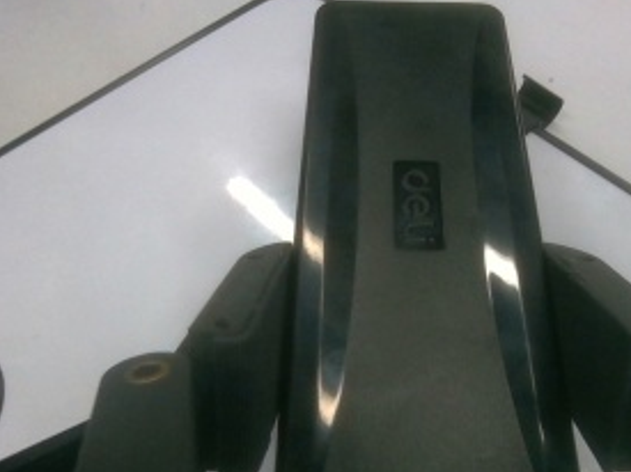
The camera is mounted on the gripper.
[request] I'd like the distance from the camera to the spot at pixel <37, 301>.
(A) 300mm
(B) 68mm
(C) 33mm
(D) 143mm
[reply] D
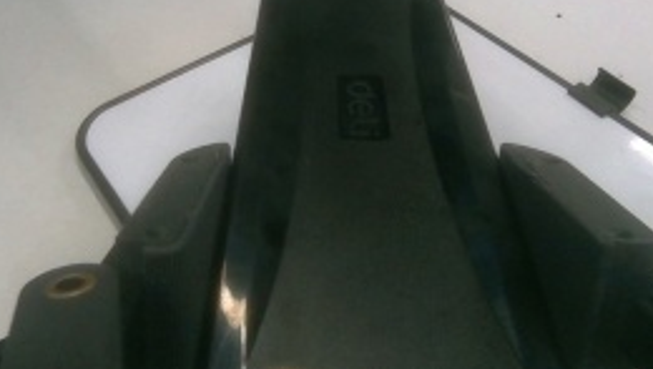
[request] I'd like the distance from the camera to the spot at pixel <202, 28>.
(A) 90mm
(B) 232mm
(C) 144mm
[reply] B
